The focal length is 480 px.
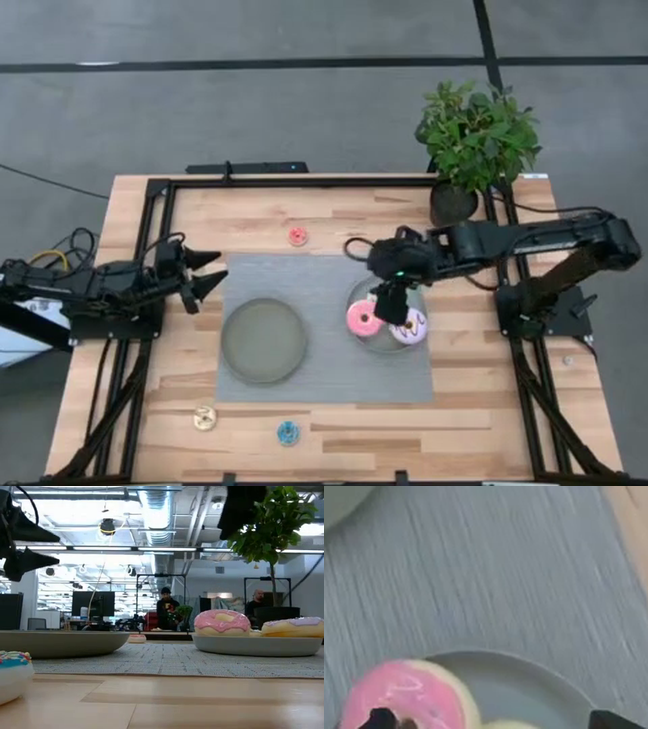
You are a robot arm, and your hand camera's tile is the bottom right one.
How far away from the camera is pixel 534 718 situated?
0.31 m

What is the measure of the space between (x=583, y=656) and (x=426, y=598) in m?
0.11

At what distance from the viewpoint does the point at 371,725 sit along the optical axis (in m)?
0.10

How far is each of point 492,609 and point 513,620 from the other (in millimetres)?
16

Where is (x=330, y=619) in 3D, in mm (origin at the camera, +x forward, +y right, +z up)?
(311, -103, -8)

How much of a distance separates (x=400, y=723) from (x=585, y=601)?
6.11 inches

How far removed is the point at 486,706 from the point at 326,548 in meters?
0.15

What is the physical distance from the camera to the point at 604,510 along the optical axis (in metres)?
0.35

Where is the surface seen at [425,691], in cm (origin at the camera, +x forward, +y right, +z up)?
(24.8, -3.3, -4.4)

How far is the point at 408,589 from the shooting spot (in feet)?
1.05

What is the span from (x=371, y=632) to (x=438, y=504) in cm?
10.2

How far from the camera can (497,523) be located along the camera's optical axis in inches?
13.38

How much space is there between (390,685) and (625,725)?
177 millimetres

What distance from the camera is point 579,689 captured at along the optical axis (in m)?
0.31

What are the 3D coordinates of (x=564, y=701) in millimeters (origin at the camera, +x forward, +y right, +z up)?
(309, 50, -61)

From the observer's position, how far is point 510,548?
13.23 inches

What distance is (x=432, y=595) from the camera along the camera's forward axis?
0.32 metres

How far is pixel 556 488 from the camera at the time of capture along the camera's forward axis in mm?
351

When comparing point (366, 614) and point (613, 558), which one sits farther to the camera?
point (613, 558)
